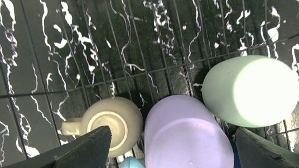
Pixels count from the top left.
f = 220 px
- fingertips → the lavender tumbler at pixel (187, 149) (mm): 15
